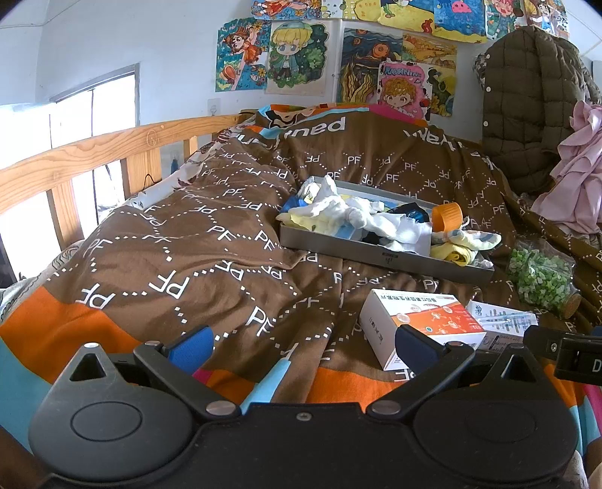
distance from camera to the wooden rail @ column 75, row 161?
1) 30.3 cm
2) 48.9 cm
3) 79.1 cm
4) 127.8 cm
Answer: 1
What's the spatial distance between the white socks @ column 361, row 216 and the wooden rail @ column 75, row 161?
1) 44.8 cm
2) 21.4 cm
Answer: 1
Along the optical axis, what's the offset from pixel column 104, row 271 to the white socks @ column 361, row 216?
1) 39.1 cm
2) 19.0 cm
Answer: 2
I need to know: is pixel column 461, row 148 nearer the camera than pixel column 180, row 452 is?
1) No
2) Yes
Answer: 1
Depth ordering question: pixel column 181, row 438 in front of pixel column 458, row 173 relative to the camera?
1) No
2) Yes
Answer: 2
Answer this for the image: pixel column 364, row 371 closer to the camera than pixel column 224, row 98?
1) No
2) Yes
Answer: 2
